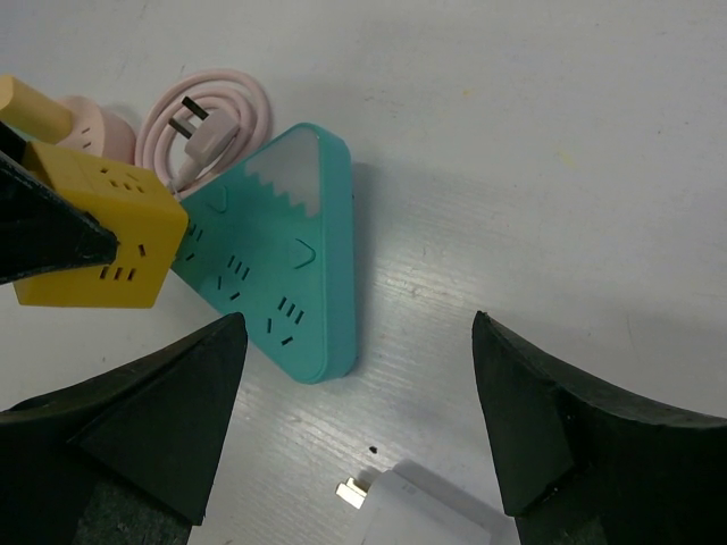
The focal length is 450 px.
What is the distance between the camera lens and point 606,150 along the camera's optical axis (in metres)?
0.229

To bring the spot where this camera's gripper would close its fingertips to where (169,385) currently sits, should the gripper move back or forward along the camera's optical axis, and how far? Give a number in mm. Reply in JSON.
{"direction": "back", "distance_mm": 54}

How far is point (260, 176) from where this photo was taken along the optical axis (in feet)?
0.789

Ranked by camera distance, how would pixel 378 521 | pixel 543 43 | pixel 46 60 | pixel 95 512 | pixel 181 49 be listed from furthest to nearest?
pixel 46 60 > pixel 181 49 > pixel 543 43 > pixel 378 521 > pixel 95 512

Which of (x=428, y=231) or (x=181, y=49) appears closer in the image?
(x=428, y=231)

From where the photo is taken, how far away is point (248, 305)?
0.239m

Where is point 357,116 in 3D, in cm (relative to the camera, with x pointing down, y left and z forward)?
(-9.7, 1.0, 28.2)

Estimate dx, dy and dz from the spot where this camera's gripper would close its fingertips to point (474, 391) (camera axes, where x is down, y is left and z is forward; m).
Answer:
(0.042, -0.056, 0.074)

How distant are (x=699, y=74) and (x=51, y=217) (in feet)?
1.000

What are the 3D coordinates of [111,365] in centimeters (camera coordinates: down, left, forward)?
(6.4, 17.7, 30.0)

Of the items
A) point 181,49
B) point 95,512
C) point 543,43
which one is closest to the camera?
point 95,512

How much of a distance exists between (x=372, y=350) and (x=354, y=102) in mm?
157

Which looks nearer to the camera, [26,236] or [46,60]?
[26,236]

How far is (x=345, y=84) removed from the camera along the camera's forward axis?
290 millimetres

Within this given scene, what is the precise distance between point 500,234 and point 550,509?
170 mm

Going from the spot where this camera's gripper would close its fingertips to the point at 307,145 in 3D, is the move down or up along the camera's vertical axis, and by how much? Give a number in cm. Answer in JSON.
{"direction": "up", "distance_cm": 8.2}

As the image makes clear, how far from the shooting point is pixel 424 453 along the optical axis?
224 millimetres

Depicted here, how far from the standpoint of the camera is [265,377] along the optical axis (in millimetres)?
262

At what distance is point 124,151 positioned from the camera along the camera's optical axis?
1.064 feet

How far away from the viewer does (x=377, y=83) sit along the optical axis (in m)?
0.283

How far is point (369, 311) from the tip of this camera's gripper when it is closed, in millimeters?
101

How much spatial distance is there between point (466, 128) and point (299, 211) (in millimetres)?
109

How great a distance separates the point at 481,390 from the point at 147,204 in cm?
17.0

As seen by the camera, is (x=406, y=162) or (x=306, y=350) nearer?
(x=306, y=350)

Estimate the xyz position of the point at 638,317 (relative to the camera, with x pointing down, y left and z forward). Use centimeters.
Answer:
(2.2, -12.5, 20.8)

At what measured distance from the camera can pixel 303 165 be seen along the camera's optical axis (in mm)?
230

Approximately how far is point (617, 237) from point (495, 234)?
5.8 cm
